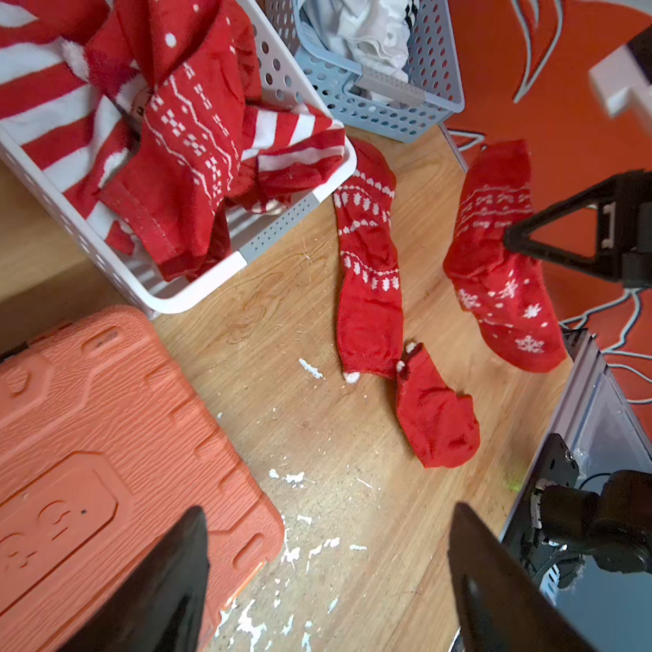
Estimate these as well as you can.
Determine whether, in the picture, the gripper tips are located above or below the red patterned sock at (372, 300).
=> Below.
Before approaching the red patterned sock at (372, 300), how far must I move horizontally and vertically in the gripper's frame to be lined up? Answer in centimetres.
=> Right: 5.0 centimetres; down: 7.5 centimetres.
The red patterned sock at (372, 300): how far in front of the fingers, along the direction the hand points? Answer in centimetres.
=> Approx. 29.4 centimetres.
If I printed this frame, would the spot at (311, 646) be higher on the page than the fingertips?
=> No.
